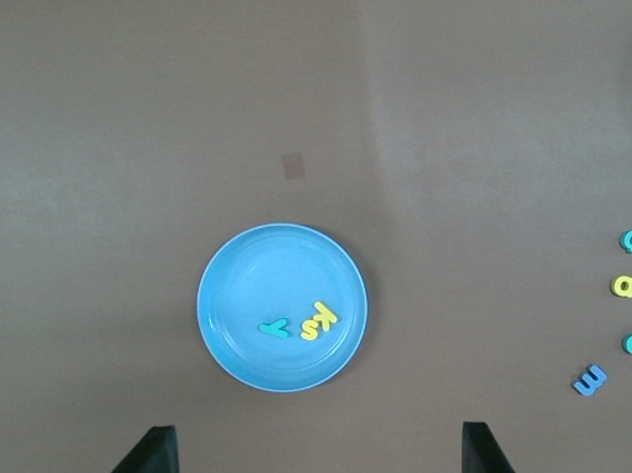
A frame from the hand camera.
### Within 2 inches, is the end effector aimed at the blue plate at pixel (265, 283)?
no

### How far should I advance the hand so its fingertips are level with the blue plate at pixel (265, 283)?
about 41.1 centimetres

